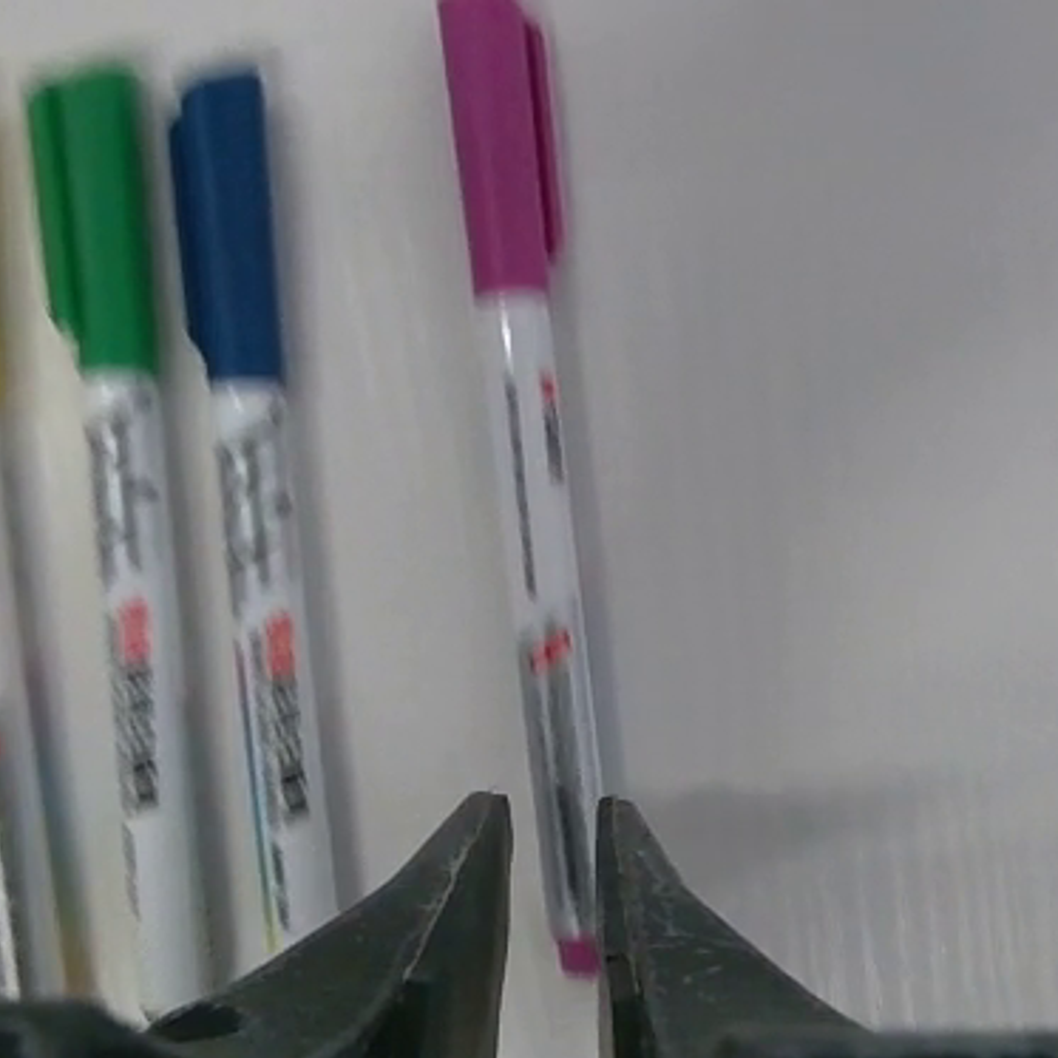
To decrease the gap between the purple cap at (497, 69) and the blue cap at (219, 126) by moving only the purple cap at (497, 69), do I sweep it right or left in the image?
left
Starting at the purple cap at (497, 69) and applying the offset to the blue cap at (219, 126) twice, on which side of the blue cap at (219, 126) do you land, left or right?
left
